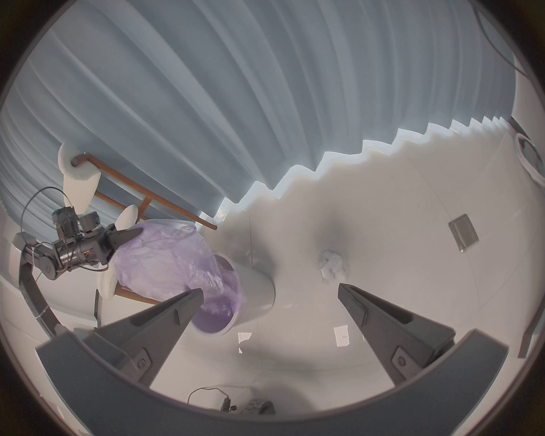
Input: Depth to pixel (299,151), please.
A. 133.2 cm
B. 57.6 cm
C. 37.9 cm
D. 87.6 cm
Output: B.
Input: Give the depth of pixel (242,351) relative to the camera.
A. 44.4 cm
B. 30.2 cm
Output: A.
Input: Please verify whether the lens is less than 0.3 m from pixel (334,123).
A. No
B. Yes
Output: A.
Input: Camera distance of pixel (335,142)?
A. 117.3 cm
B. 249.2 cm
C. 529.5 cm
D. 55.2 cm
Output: D.
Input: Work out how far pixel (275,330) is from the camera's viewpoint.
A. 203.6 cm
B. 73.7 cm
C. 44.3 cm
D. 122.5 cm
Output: C.
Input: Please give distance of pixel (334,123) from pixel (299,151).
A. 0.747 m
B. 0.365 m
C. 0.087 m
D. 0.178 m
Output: D.
